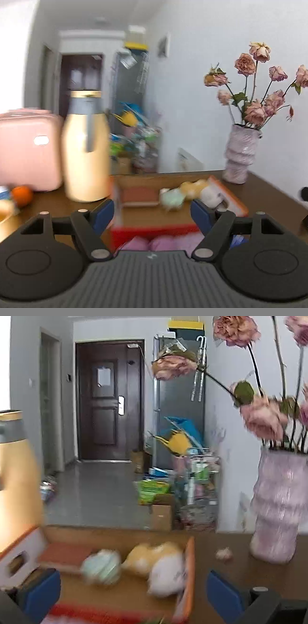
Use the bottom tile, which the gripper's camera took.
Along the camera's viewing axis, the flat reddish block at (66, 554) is 52.5 cm out.
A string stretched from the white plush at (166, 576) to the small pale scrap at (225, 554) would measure 20.6 cm.
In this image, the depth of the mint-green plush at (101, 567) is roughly 46.0 cm.
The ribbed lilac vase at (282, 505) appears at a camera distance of 53.0 cm.
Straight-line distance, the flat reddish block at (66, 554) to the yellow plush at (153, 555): 17.4 cm.
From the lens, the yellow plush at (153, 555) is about 49.3 cm away.
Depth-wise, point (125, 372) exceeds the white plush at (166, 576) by 413.6 cm.
